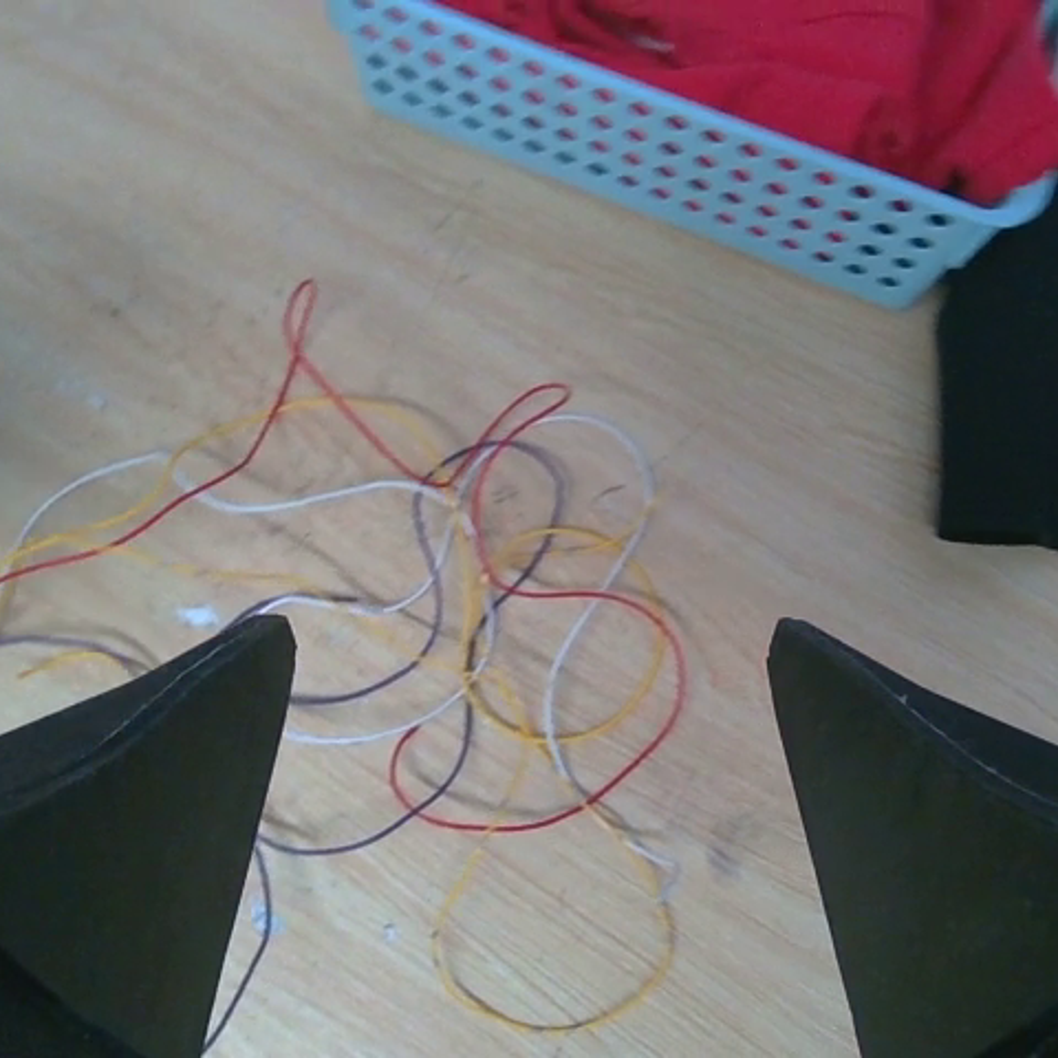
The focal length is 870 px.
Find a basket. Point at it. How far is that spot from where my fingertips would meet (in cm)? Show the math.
Where the fingertips would meet: pixel (522, 639), depth ≈ 14.9 cm
Basket: pixel (851, 225), depth ≈ 33.8 cm
Ahead = object depth − fingertip depth = 33.8 − 14.9 = 18.9 cm
Right of the fingertips ≈ 12.2 cm
Down from the fingertips ≈ -13.9 cm
Straight-line distance = √(ahead² + right² + down²) = √(18.9² + 12.2² + (-13.9)²) = 26.4 cm
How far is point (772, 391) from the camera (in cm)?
37.3
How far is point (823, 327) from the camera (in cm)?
38.1
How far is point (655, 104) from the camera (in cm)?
31.6
